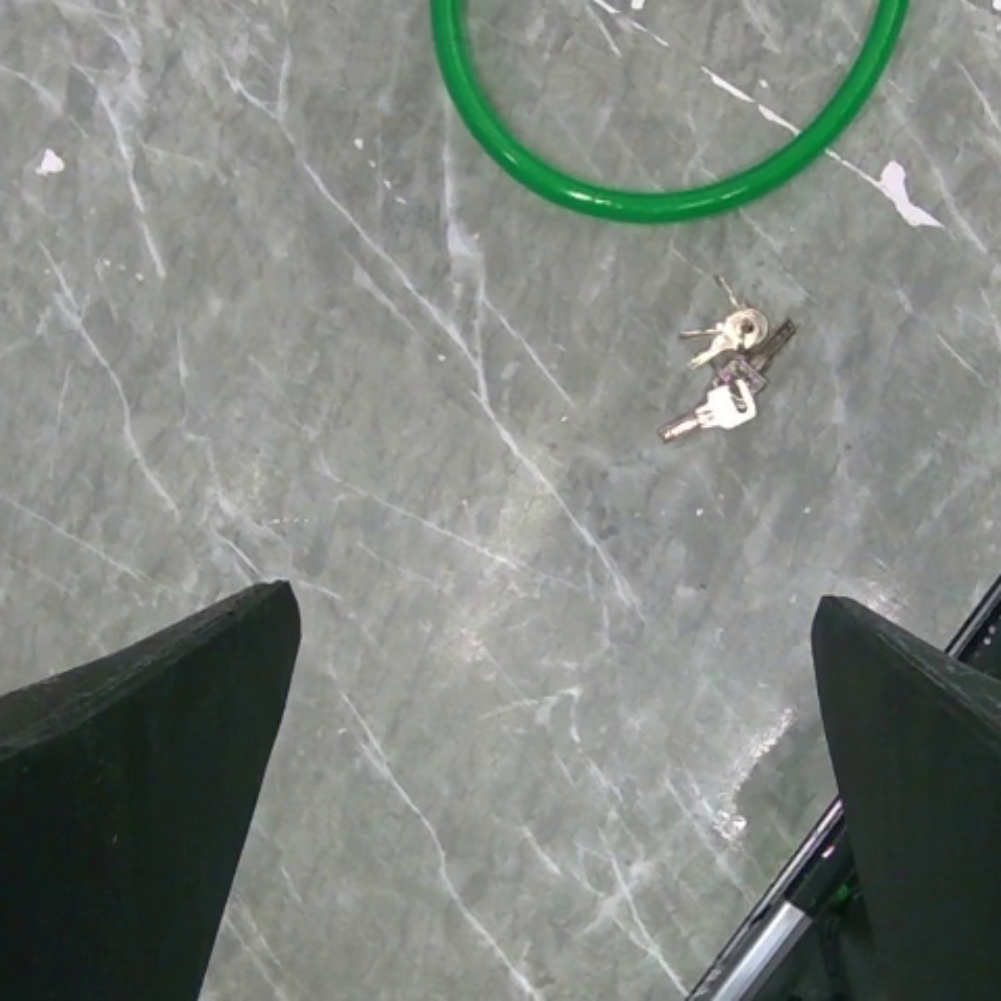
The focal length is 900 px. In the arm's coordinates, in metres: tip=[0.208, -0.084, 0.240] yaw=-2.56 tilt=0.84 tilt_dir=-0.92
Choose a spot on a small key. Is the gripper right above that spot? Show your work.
Small key: at (730, 407)
Going straight down, the gripper lands at: (622, 522)
Error right in the image ≈ 0.045 m
Error up in the image ≈ 0.048 m
Image right, in the arm's axes = (cos(yaw), sin(yaw)) = (cos(-2.56), sin(-2.56)) = (-0.836, -0.549)
Image up, in the arm's axes = (-sin(yaw), cos(yaw)) = (0.549, -0.836)
Move = error right · image right + error up · image up = 0.045 · (-0.836, -0.549) + 0.048 · (0.549, -0.836) = (-0.011, -0.065) m
Goal = tip + move = (0.208, -0.084) + (-0.011, -0.065) = (0.197, -0.149) m
Distance to move = √((-0.011)² + (-0.065)²) = 0.066 m
Lined up (within 0.02 m)? 0.066 ≥ 0.02, so no
